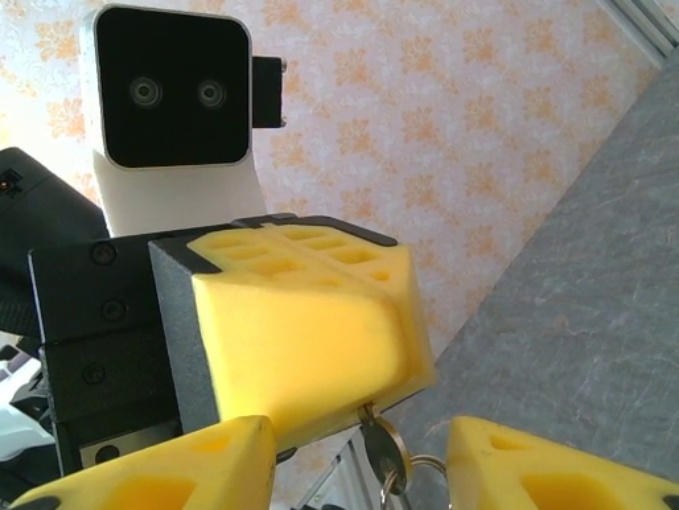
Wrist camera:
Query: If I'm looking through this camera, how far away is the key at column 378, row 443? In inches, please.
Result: 3.9 in
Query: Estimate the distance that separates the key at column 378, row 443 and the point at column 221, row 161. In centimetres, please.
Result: 9.7 cm
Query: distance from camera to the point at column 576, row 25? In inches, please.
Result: 29.2 in
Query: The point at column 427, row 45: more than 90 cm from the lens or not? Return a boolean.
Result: false
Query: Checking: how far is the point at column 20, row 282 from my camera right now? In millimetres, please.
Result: 195 mm
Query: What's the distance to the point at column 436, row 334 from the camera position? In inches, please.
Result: 31.3 in
